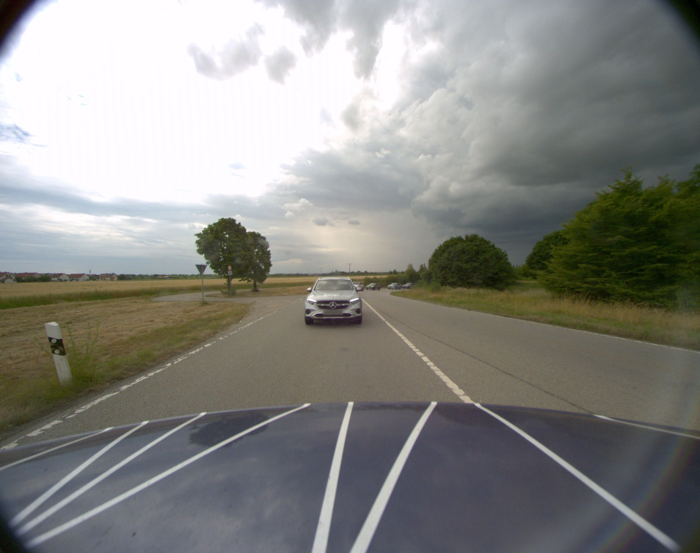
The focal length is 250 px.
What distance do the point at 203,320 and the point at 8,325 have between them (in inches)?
308

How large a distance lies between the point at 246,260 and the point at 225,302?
978cm

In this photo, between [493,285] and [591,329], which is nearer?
[591,329]

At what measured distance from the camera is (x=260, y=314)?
12135 millimetres

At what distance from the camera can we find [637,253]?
36.5 ft

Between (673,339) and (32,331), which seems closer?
(673,339)

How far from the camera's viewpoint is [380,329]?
7.97 m

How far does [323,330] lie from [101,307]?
55.2ft

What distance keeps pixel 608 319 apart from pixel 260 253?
31581mm

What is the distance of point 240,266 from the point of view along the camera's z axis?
2912 centimetres

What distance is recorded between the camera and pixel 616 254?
11807 millimetres

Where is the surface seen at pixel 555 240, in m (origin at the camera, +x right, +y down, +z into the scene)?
(35.11, -6.70, 42.21)

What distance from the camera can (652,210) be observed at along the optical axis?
35.1ft

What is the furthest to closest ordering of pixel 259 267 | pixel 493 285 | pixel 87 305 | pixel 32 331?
pixel 259 267, pixel 493 285, pixel 87 305, pixel 32 331

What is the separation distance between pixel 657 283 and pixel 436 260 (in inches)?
1122

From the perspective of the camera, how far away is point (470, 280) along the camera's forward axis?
28.4 m

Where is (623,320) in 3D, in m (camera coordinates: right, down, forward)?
(8.93, 1.34, 8.05)

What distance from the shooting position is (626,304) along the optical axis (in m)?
11.5

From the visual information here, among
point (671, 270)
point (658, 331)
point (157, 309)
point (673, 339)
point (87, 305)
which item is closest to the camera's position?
point (673, 339)

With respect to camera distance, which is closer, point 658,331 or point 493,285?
point 658,331

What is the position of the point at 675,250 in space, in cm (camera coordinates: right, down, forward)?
(1441, -127, 1093)

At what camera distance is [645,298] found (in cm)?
1080

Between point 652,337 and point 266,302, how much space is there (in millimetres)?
18681
